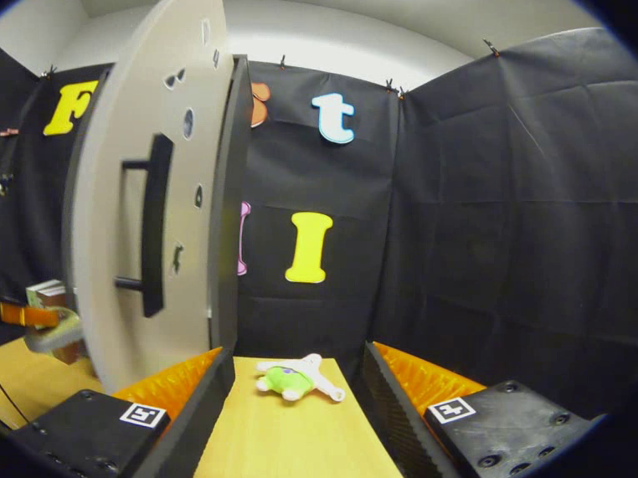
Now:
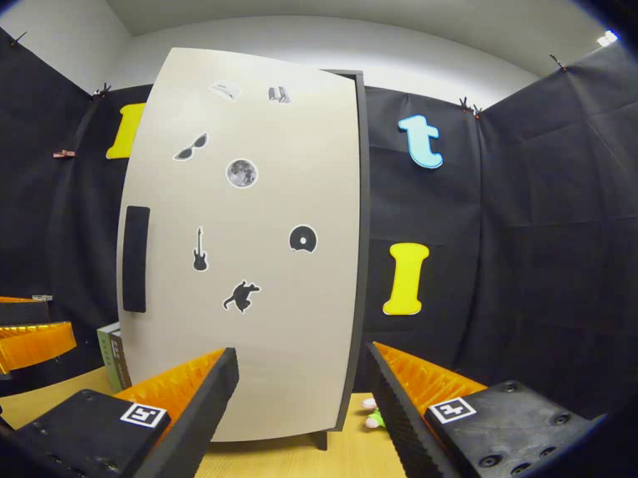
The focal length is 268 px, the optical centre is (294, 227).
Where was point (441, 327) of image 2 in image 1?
[348, 299]
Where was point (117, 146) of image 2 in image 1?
[55, 122]
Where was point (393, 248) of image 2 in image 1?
[295, 216]
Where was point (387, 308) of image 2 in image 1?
[289, 275]
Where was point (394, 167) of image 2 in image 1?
[303, 140]
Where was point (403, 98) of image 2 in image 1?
[323, 77]
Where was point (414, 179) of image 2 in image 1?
[322, 153]
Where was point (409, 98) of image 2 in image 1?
[329, 77]
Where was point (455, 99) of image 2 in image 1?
[380, 80]
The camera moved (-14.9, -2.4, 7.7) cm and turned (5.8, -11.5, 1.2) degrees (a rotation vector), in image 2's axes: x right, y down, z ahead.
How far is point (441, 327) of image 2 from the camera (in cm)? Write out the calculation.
Same point in image 1: (348, 299)
Lens distortion: too large to triangulate
Depth ≈ 89.4 cm
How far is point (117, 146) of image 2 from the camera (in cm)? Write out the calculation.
Same point in image 1: (55, 122)
Lens distortion: too large to triangulate
Depth ≈ 87.0 cm
